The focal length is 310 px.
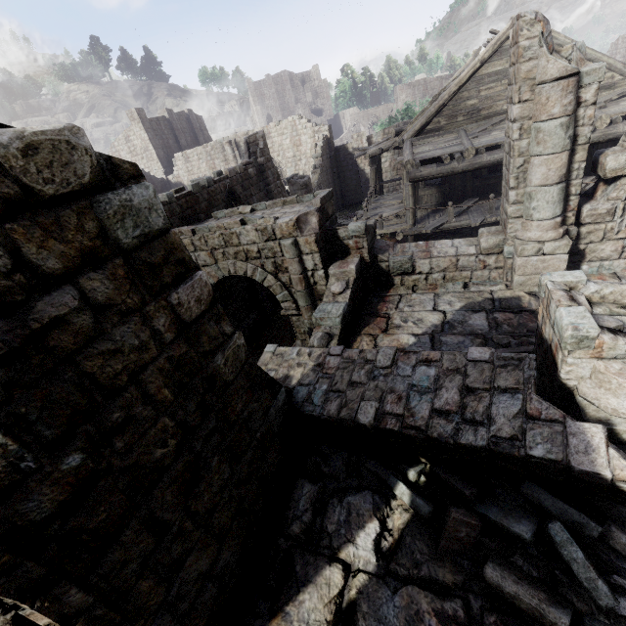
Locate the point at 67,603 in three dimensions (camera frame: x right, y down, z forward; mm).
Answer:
(-1705, 2011, 2170)

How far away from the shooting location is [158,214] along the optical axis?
290cm

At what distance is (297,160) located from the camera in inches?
1225

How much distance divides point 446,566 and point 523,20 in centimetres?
866

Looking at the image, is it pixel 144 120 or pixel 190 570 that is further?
pixel 144 120

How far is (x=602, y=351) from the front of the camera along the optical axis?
338cm

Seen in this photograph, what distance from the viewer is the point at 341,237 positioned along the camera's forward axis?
8.97 m

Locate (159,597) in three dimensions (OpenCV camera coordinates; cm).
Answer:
(-139, 259, 285)

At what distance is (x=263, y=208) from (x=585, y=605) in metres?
10.5

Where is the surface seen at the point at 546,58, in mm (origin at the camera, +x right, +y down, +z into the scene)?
(4181, -4566, 5609)

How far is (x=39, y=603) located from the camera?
6.78ft

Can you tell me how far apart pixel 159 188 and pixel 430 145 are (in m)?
32.2

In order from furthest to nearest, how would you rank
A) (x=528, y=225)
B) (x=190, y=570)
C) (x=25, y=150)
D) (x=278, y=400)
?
(x=528, y=225)
(x=278, y=400)
(x=190, y=570)
(x=25, y=150)

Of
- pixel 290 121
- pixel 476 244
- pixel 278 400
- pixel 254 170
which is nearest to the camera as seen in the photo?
pixel 278 400

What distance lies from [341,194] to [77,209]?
106 ft

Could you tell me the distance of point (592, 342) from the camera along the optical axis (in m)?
3.35

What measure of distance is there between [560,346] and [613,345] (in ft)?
1.49

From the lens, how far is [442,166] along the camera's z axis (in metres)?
12.5

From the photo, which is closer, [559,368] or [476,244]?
[559,368]

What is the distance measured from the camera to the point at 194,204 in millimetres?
12000

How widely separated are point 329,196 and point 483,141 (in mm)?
7486

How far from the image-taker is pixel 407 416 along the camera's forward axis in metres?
4.10

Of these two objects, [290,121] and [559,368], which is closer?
[559,368]
